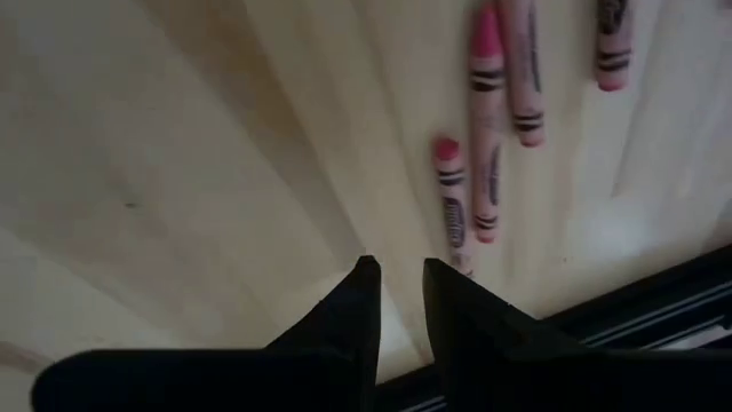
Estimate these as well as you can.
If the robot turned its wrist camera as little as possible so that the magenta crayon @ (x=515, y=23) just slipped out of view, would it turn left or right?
Left.
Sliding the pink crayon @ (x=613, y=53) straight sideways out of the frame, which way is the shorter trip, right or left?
Right.
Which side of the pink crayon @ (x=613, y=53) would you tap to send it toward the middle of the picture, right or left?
Right.
